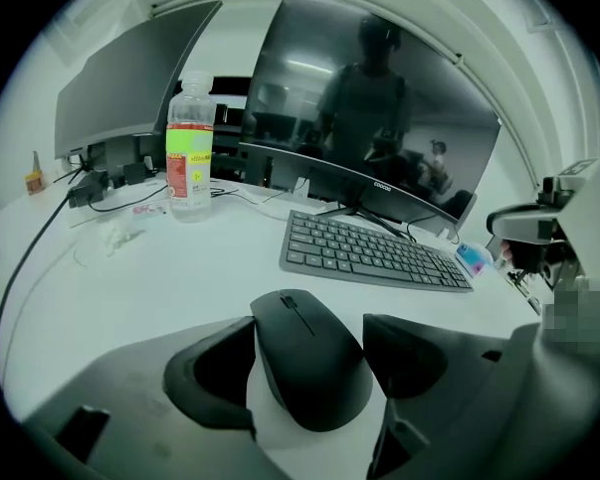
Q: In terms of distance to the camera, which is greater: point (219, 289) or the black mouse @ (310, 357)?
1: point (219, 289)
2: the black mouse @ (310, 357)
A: 1
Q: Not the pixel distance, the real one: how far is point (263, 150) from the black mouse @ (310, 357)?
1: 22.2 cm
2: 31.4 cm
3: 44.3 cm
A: 2
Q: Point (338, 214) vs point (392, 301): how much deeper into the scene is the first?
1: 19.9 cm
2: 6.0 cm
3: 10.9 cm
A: 1
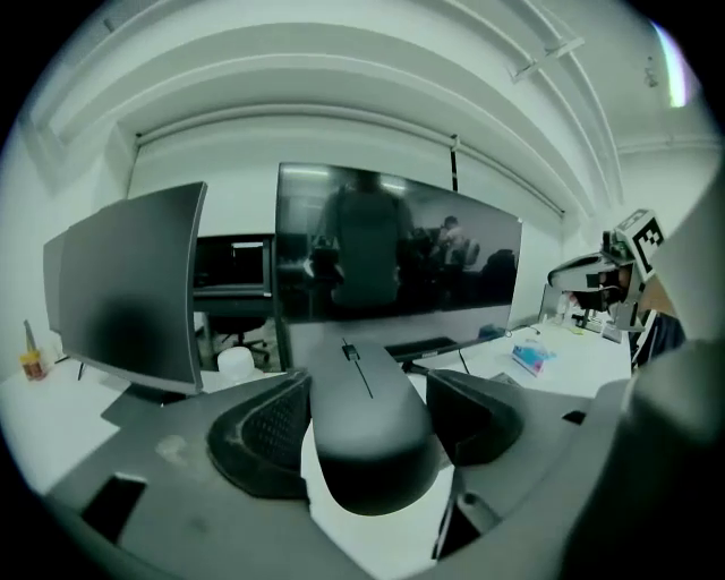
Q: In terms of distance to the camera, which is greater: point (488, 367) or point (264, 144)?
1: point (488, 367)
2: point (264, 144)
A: 2
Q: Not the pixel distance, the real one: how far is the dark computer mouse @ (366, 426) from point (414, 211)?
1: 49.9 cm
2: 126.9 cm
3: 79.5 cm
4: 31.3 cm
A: 4
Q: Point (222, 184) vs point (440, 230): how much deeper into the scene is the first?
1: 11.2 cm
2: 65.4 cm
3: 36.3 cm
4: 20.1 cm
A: 4
